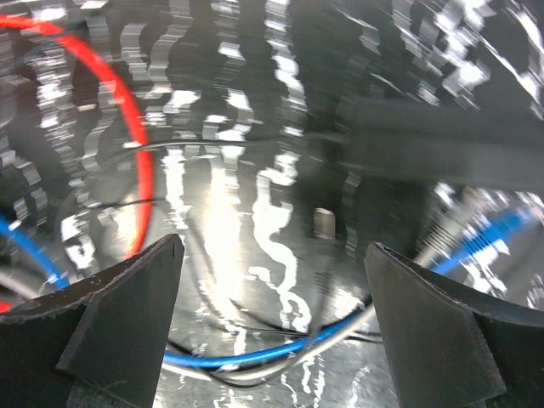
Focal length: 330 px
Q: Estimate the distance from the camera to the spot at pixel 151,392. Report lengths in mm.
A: It's 115 millimetres away.
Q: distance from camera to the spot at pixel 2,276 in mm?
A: The camera is 296 millimetres from the spot at pixel 2,276.
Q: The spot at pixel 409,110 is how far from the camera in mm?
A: The spot at pixel 409,110 sits about 210 millimetres away.
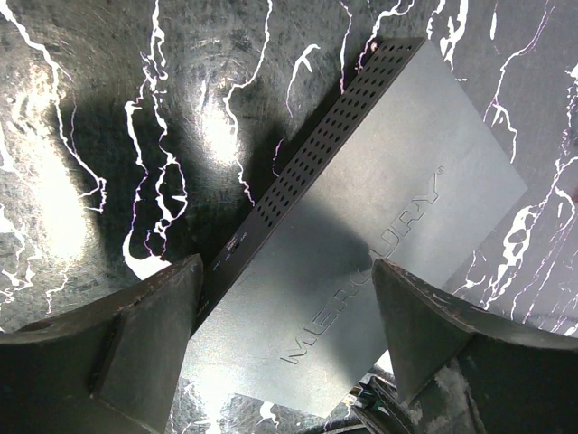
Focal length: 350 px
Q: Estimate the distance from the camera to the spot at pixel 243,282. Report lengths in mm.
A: It's 133 millimetres away.
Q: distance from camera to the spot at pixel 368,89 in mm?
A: The camera is 129 millimetres from the spot at pixel 368,89.
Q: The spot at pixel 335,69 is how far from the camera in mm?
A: The spot at pixel 335,69 sits about 138 millimetres away.
